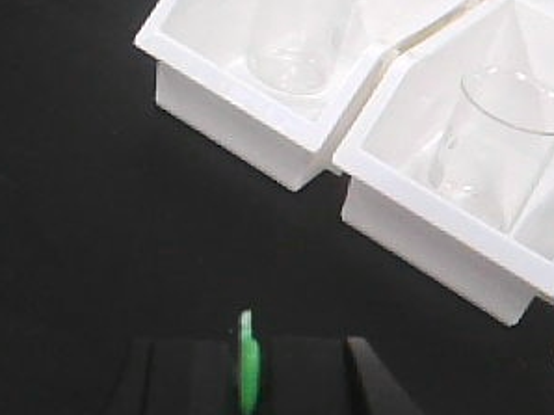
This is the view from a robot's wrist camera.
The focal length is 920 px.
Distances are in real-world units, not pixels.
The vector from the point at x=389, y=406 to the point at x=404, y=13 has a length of 0.647 meters.
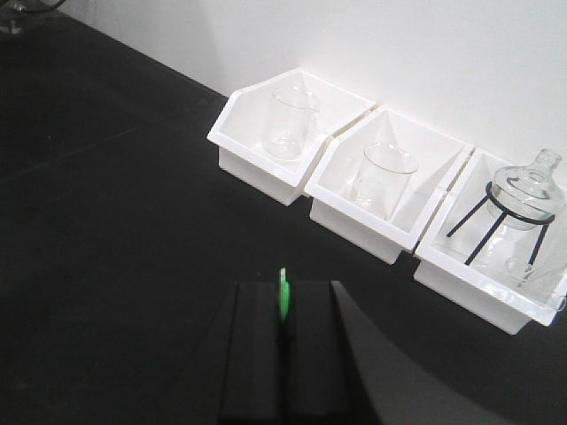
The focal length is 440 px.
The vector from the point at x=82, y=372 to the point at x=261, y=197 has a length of 0.320 meters.
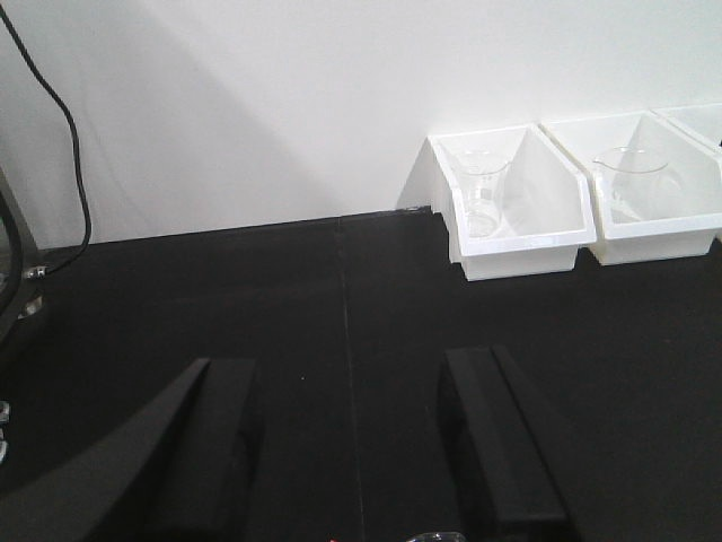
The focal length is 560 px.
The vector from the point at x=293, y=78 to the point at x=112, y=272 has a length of 0.367 meters.
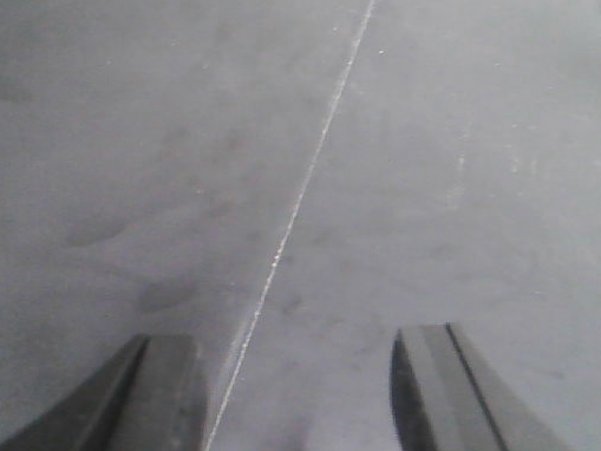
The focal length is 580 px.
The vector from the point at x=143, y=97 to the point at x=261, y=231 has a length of 0.073 meters.
